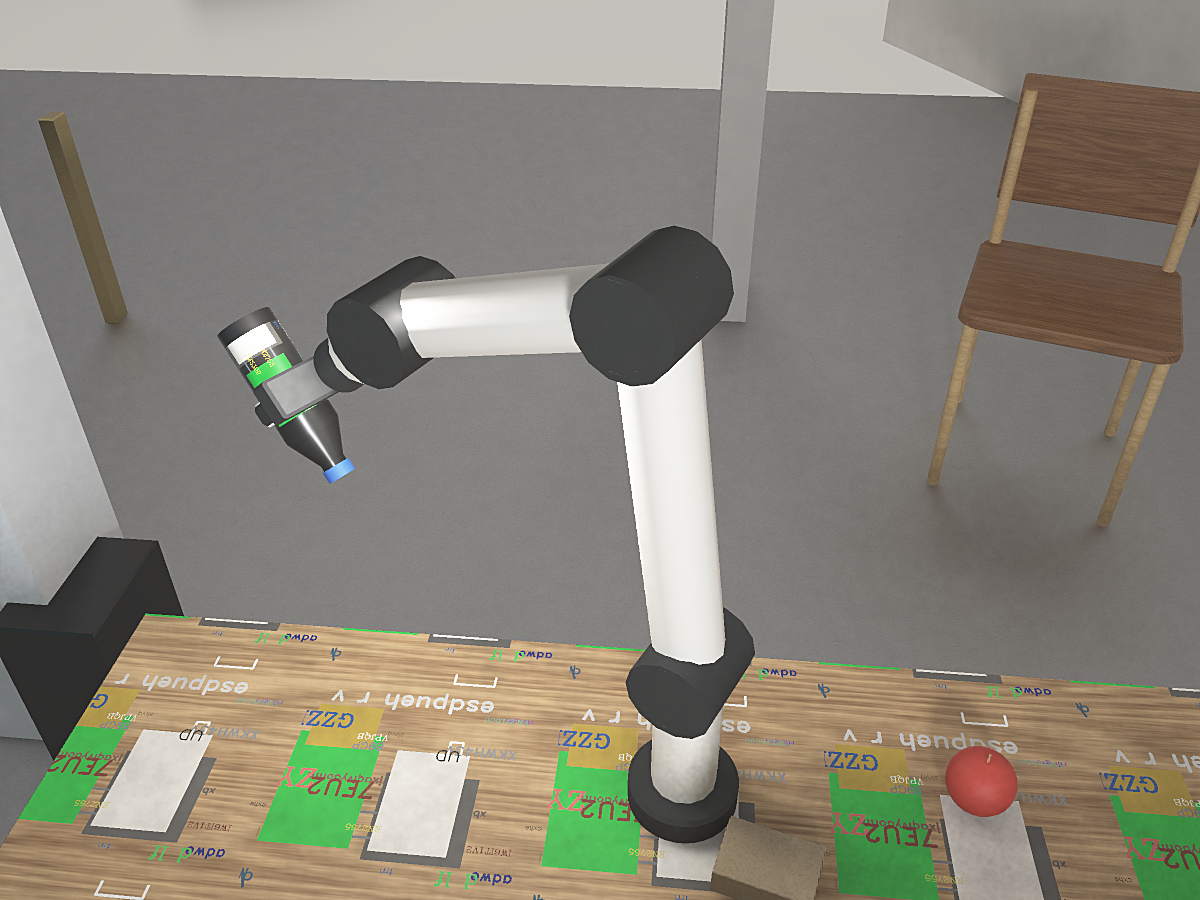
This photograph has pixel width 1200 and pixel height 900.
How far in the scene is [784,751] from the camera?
1095 mm

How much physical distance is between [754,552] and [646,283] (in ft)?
5.444

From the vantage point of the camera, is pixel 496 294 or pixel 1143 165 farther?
pixel 1143 165

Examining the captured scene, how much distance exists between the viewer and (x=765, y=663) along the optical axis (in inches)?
46.95

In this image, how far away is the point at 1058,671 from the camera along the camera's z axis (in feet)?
6.583

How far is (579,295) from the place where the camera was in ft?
2.343

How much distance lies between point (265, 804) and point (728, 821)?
46.5cm

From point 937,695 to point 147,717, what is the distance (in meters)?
0.873

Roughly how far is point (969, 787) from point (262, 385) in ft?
2.516

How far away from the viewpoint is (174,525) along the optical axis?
7.754 feet

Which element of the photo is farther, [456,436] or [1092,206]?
[456,436]

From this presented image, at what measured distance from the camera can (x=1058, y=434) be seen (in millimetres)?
2632

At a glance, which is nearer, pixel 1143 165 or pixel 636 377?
pixel 636 377

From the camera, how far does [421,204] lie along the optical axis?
3.798 meters

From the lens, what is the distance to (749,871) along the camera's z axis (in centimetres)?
95.1

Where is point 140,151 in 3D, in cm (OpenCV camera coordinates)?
(-188.0, -122.1, 423.6)

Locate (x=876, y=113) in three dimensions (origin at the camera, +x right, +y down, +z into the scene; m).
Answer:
(1.220, -1.484, 4.566)
